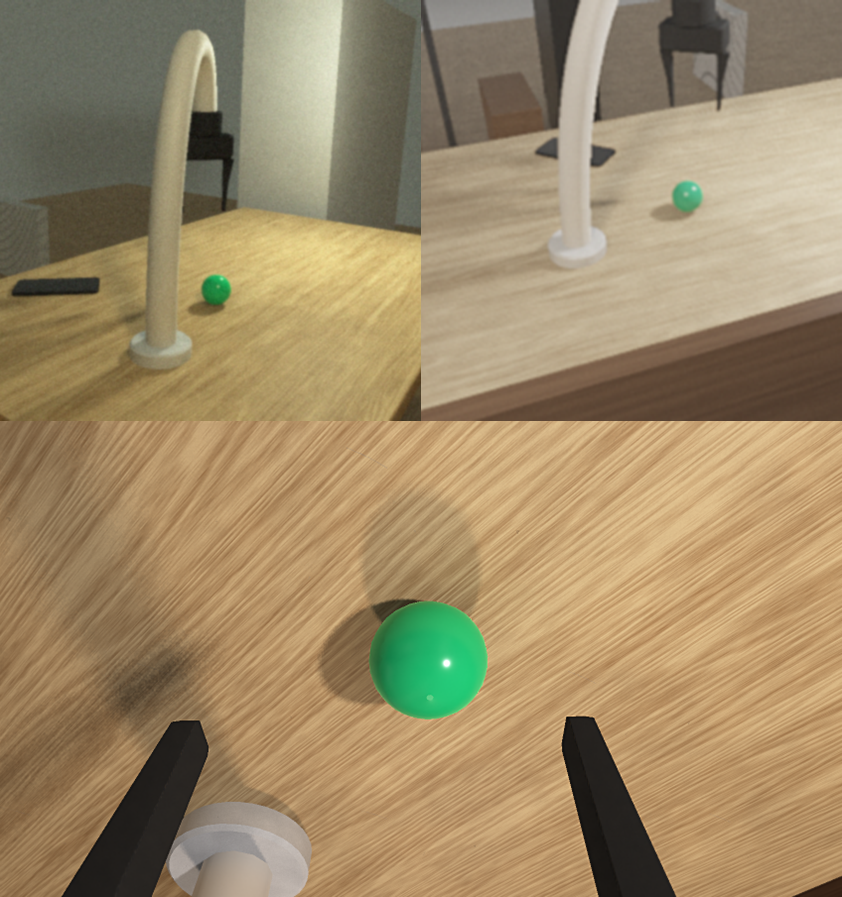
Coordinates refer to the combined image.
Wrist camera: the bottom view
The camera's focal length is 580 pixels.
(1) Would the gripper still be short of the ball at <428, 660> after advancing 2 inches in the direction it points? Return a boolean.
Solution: True
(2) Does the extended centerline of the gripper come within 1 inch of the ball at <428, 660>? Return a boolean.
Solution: False
